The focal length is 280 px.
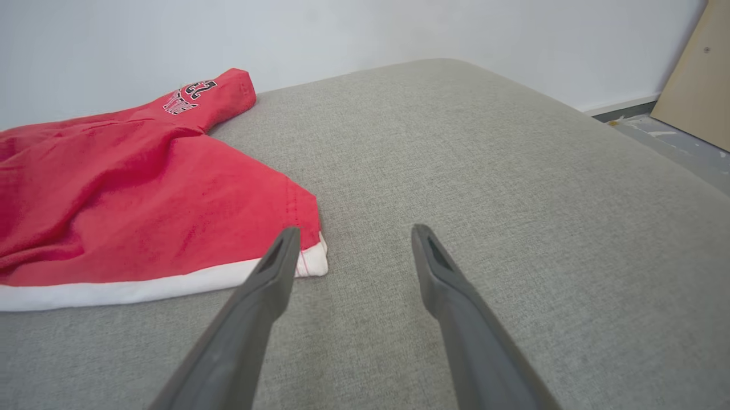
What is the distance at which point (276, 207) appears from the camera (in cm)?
17.3

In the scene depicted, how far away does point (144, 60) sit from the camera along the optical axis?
0.472 m

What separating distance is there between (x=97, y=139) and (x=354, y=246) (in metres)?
0.218

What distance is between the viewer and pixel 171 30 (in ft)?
1.496

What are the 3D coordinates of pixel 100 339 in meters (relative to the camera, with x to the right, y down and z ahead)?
(-0.142, 0.059, 0.142)

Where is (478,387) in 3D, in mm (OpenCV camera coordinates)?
(24, 35, 60)

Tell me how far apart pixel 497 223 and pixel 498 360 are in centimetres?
12.5

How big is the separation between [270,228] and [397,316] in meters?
0.089

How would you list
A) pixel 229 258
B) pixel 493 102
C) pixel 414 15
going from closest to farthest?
pixel 229 258 < pixel 493 102 < pixel 414 15

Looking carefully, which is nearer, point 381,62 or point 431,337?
point 431,337

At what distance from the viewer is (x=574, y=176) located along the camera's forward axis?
0.195 m

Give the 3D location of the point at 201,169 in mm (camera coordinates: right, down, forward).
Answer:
(-114, -40, 191)

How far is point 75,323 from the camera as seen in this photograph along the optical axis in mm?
148

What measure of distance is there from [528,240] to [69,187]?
307mm

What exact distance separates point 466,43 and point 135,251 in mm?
681

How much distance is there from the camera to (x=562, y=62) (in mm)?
655

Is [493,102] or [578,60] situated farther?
[578,60]

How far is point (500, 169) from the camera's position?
20.4cm

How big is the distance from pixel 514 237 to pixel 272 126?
243 mm

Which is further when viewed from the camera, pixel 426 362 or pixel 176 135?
pixel 176 135

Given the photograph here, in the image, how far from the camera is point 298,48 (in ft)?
1.704

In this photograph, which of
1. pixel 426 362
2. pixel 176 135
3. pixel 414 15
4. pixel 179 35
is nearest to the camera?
pixel 426 362

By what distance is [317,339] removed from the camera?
0.445ft
